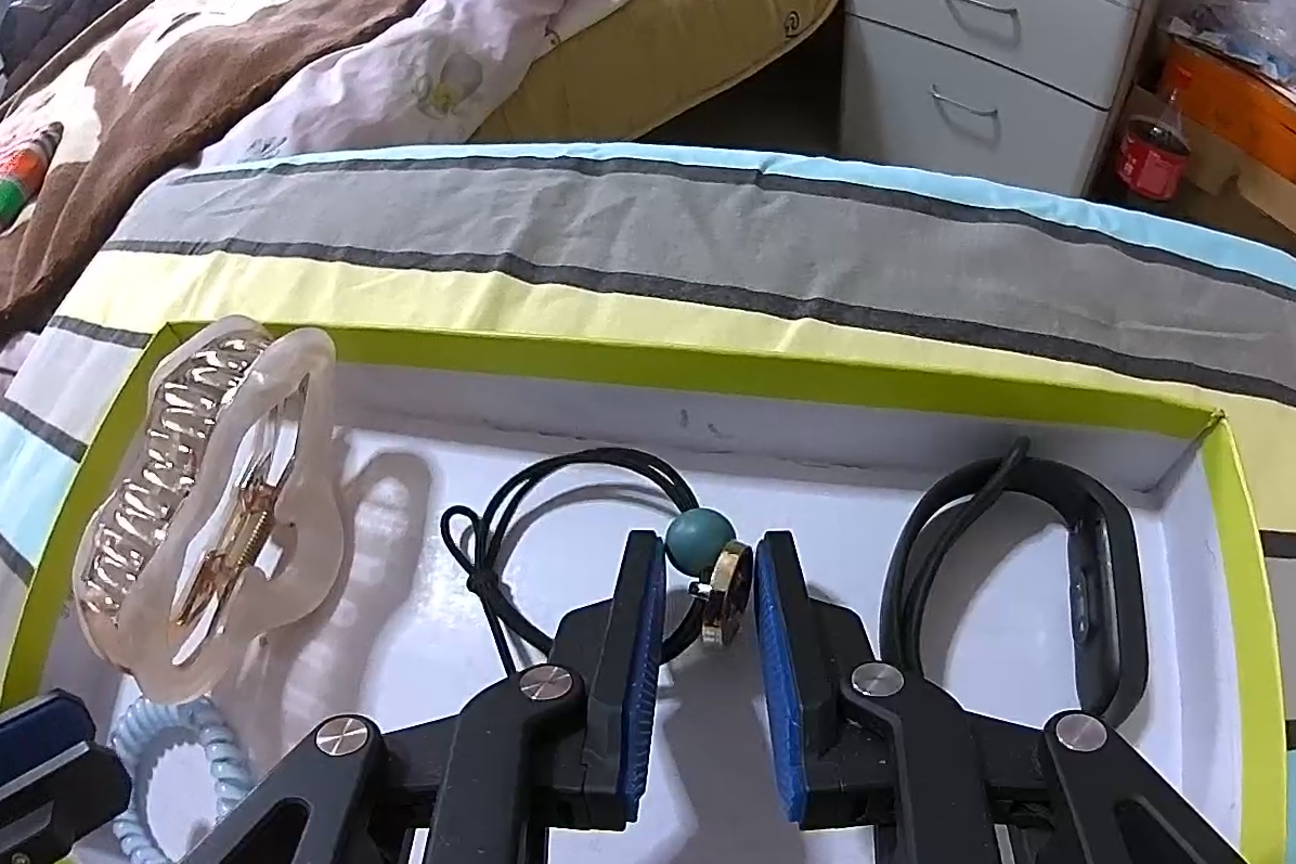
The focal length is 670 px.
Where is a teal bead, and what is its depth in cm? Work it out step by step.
Pixel: (699, 531)
Endpoints: (676, 567), (715, 511)
Apparent span = sqrt((715 - 676)^2 + (567 - 511)^2) = 68 px
Real span: about 1.3 cm
Depth = focal length * real span / apparent span = 670 * 1.3 / 68 = 12.8 cm
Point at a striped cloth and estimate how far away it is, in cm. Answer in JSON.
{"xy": [621, 262], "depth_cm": 19.2}
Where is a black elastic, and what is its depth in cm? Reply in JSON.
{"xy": [477, 551], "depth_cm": 13.6}
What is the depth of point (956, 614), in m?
0.125
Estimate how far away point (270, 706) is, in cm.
11.5
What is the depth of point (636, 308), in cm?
18.2
